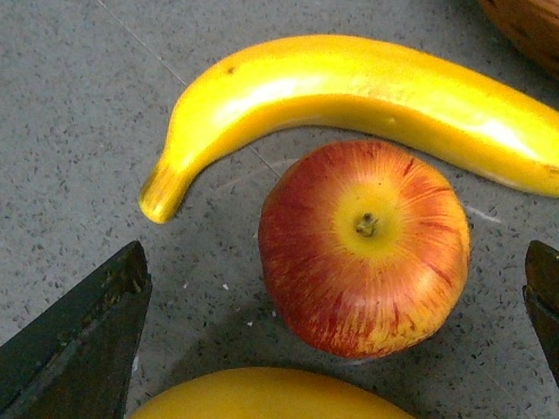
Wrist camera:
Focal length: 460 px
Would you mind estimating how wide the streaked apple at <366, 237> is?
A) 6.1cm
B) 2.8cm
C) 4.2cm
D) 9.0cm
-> A
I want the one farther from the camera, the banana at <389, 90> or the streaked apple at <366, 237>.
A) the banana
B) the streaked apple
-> A
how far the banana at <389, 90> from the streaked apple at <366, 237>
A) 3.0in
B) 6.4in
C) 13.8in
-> A
